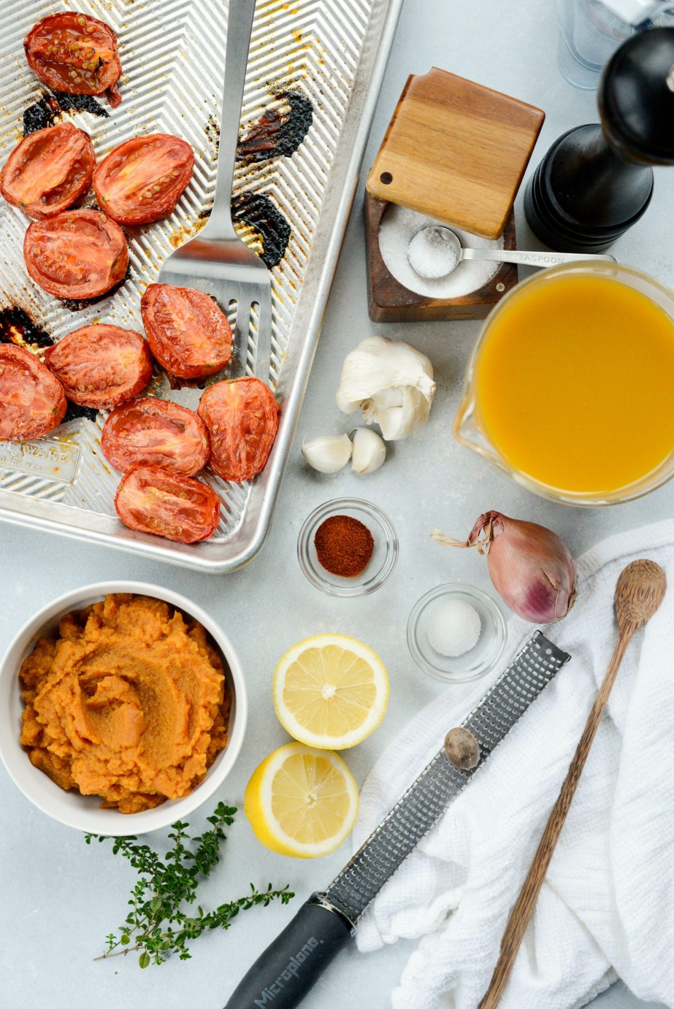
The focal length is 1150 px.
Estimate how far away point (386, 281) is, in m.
0.621
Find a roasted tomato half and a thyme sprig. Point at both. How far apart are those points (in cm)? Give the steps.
Roasted tomato half: at (100, 365), depth ≈ 62.3 cm
Thyme sprig: at (176, 891), depth ≈ 63.6 cm
Offset in the image plane ≈ 29.2 cm
Depth offset = 63.6 - 62.3 = 1.3 cm
Total distance = √(offset in the image plane² + depth offset²) = √(29.2² + 1.3²) = 29.2 cm
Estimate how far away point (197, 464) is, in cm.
62.5
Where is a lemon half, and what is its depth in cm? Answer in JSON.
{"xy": [331, 691], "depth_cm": 63.1}
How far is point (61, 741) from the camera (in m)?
0.594
